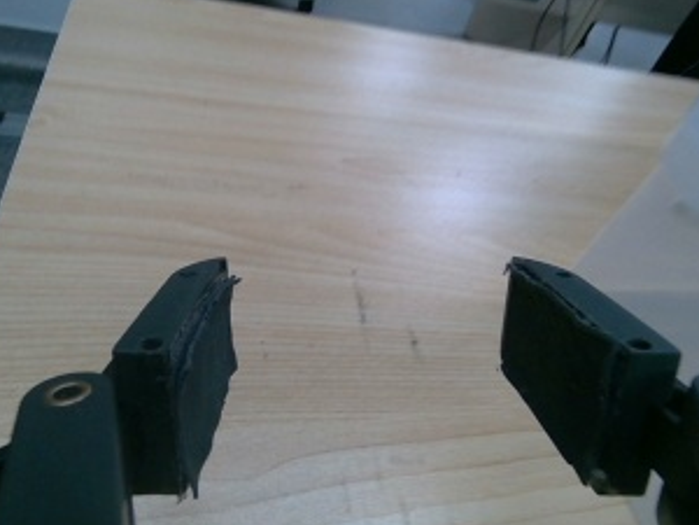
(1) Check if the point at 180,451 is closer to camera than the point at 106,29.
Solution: Yes
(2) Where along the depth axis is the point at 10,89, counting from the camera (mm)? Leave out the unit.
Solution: 1136
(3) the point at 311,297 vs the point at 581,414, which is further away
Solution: point at 311,297
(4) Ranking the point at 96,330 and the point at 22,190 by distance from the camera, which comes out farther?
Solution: point at 22,190
